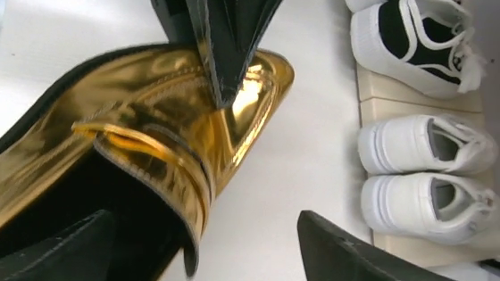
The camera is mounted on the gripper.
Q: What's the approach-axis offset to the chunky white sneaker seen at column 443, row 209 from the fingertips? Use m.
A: 0.140
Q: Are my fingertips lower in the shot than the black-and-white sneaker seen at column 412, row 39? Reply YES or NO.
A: YES
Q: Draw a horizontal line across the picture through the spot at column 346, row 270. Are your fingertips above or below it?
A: above
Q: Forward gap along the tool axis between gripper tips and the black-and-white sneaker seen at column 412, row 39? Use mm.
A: 300
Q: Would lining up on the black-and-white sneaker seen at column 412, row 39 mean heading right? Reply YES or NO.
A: YES
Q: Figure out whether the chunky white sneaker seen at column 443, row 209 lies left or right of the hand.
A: right
